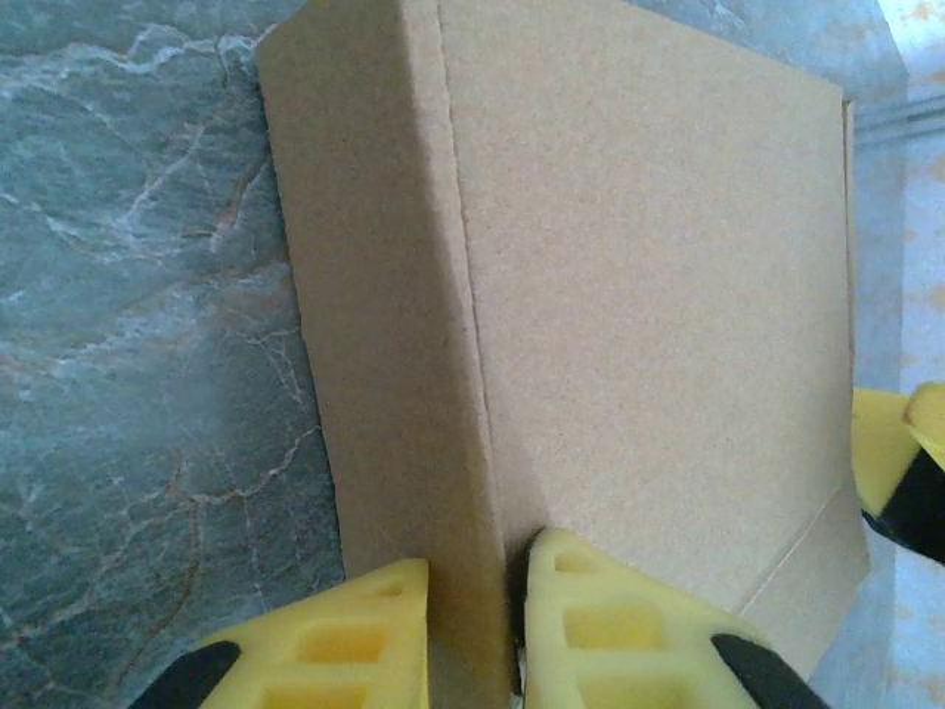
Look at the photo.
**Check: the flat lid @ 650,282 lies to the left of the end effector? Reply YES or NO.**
NO

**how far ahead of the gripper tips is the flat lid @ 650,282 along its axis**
3.8 centimeters

